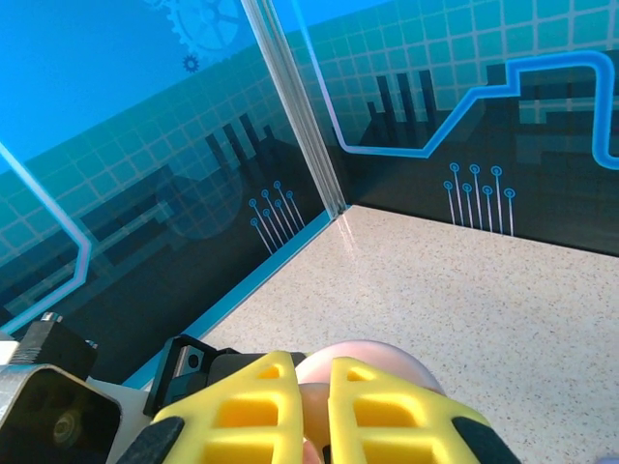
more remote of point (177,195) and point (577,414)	point (177,195)
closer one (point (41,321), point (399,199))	point (41,321)
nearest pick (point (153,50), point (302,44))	point (153,50)
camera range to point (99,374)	692 mm
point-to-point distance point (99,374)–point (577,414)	741 mm
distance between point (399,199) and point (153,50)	545 mm
